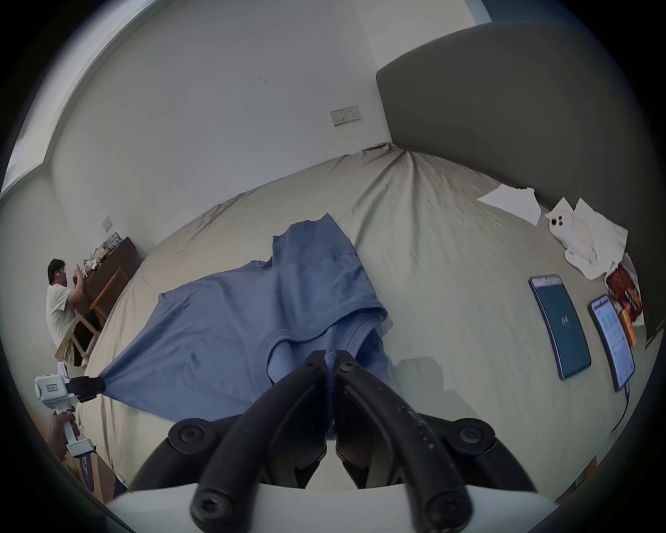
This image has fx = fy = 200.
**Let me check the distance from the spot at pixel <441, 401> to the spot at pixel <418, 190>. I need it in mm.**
It's about 505 millimeters.

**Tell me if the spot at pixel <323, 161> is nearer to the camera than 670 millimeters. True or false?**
False

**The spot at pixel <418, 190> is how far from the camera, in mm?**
It's about 491 millimeters away.

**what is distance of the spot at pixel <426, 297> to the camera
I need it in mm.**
It's 254 millimeters away.

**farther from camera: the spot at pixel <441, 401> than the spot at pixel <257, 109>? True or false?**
False

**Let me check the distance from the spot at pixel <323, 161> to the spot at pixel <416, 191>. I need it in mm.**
I'd say 839 millimeters.

